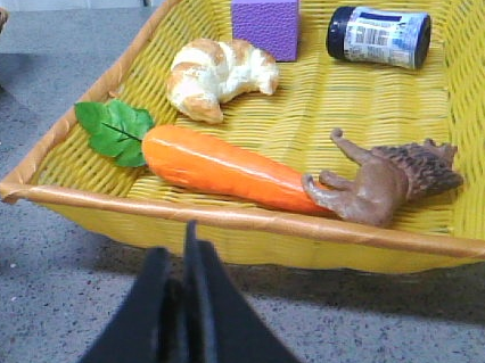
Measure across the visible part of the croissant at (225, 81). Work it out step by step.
Physical size ≈ 9.2 cm
Edge pixels: (169, 79), (277, 83)
Apparent size = √((277 - 169)² + (83 - 79)²) = 108 px
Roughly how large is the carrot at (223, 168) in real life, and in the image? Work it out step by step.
Physical size ≈ 11.4 cm
Edge pixels: (141, 145), (304, 191)
Apparent size = √((304 - 141)² + (191 - 145)²) = 169 px
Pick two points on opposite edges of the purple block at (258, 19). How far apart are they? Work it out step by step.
Physical size ≈ 6.0 cm
Edge pixels: (231, 19), (298, 19)
Apparent size = 298 - 231 = 67 px
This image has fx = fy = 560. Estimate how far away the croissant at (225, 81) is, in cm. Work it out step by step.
Distance = focal length × physical size / apparent size = 560 × 9.2 / 108 = 47.7 cm
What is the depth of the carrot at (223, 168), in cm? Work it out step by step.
Distance = focal length × physical size / apparent size = 560 × 11.4 / 169 = 37.8 cm
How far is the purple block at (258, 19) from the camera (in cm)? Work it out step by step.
Distance = focal length × physical size / apparent size = 560 × 6.0 / 67 = 50.1 cm
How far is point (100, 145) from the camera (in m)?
0.396
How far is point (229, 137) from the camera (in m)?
0.450
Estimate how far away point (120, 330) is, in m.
0.081
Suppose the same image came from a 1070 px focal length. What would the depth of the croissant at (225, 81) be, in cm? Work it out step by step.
Distance = focal length × physical size / apparent size = 1070 × 9.2 / 108 = 91.1 cm
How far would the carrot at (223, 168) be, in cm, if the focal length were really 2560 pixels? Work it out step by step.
Distance = focal length × physical size / apparent size = 2560 × 11.4 / 169 = 172.7 cm
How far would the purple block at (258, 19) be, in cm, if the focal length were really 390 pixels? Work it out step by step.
Distance = focal length × physical size / apparent size = 390 × 6.0 / 67 = 34.9 cm
